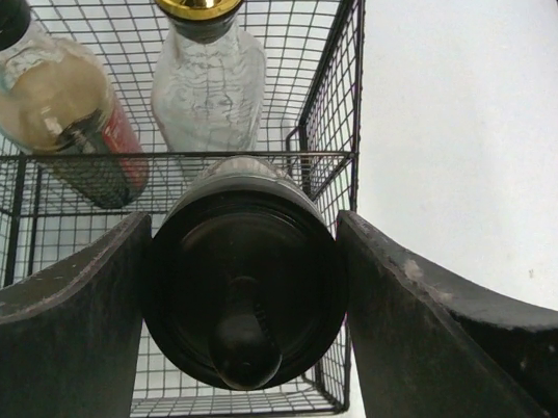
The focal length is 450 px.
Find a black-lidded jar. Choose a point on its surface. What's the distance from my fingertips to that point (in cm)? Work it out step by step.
Where the fingertips would meet: pixel (245, 222), depth ≈ 14.9 cm
Black-lidded jar: pixel (244, 282), depth ≈ 12.1 cm
Forward = object depth − fingertip depth = 12.1 − 14.9 = -2.8 cm
Right of the fingertips ≈ 0.0 cm
Down from the fingertips ≈ 1.3 cm
Total distance = √(forward² + right² + down²) = √((-2.8)² + 0.0² + 1.3²) = 3.1 cm
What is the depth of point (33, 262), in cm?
40.3
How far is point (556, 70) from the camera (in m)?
0.488
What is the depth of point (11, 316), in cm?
6.3
